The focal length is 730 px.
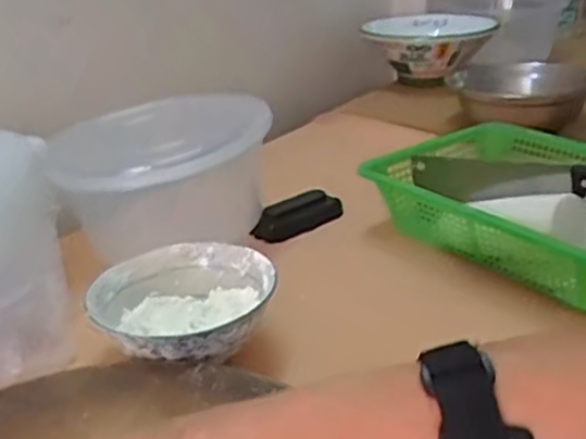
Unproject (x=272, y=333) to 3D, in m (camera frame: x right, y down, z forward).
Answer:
(-0.020, 0.109, 0.700)

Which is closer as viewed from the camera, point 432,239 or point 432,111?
point 432,239

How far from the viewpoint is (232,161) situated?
0.719m

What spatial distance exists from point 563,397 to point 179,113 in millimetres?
537

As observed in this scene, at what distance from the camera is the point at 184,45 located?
66.93 inches

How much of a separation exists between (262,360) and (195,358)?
19.1cm

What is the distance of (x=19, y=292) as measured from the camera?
0.578 metres

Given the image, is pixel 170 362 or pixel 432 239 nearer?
pixel 170 362

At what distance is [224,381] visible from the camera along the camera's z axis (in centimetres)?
48.9

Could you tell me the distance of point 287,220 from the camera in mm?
804

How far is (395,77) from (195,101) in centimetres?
64.7

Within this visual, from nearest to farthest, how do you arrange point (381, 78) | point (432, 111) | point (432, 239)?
point (432, 239) < point (432, 111) < point (381, 78)

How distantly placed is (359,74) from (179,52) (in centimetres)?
55.4

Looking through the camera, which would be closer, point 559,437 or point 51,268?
point 559,437

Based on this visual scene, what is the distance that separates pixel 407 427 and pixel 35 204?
16.81 inches

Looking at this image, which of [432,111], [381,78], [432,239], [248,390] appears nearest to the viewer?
[248,390]

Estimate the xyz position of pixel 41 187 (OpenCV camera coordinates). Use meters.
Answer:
(-0.212, -0.027, 0.617)

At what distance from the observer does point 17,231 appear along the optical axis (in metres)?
0.592

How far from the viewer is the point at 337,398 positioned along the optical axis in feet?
0.922

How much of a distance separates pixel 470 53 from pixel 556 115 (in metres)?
0.272

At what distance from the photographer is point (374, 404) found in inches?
11.01

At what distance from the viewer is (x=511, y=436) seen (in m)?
0.277

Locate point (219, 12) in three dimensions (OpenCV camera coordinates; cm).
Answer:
(-15.8, -44.3, 156.1)
